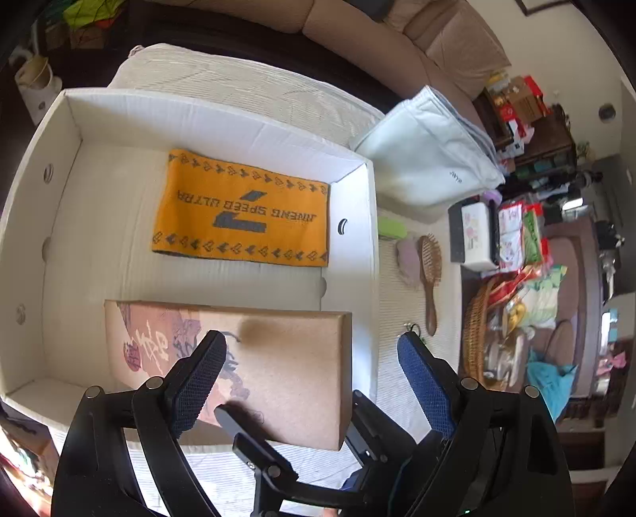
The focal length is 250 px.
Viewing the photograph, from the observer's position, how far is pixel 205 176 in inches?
10.44

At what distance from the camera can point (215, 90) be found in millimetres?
293

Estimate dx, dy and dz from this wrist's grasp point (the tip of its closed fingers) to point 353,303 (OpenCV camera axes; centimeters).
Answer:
(4.8, 1.1, 15.3)

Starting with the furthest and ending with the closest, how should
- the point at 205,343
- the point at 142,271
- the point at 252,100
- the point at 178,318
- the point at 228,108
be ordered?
the point at 252,100
the point at 142,271
the point at 228,108
the point at 178,318
the point at 205,343

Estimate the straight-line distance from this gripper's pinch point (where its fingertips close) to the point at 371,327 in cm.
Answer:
14.2

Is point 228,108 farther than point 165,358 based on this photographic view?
Yes

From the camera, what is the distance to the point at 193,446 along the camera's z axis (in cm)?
14.2

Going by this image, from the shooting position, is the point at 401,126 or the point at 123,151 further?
the point at 401,126

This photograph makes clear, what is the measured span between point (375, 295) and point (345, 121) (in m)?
0.36

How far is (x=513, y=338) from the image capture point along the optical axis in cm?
57.5

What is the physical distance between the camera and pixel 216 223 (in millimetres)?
270

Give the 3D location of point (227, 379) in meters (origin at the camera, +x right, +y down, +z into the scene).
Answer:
(-0.048, 0.066, 0.123)

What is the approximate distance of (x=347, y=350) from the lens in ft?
0.39

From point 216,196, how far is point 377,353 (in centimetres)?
25.9

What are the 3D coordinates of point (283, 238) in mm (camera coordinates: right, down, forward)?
(-37, -33, 312)

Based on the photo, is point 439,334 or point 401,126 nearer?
point 401,126

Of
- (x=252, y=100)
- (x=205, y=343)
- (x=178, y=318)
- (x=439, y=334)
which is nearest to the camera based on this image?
(x=205, y=343)

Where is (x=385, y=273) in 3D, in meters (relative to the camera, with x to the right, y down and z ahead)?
(0.130, 0.017, 0.424)

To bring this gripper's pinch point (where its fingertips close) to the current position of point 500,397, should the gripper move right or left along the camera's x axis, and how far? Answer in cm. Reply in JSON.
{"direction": "right", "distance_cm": 6.8}

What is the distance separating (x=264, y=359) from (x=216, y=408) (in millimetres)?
45

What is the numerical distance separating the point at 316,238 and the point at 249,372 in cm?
23.1

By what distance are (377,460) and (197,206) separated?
0.30m

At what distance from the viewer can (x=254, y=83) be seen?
0.33 m

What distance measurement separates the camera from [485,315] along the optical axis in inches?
19.66

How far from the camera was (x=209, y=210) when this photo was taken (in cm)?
26.6

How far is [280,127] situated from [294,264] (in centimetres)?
17.0

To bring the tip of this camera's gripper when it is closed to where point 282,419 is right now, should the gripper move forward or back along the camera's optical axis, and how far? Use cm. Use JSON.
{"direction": "back", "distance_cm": 1.9}
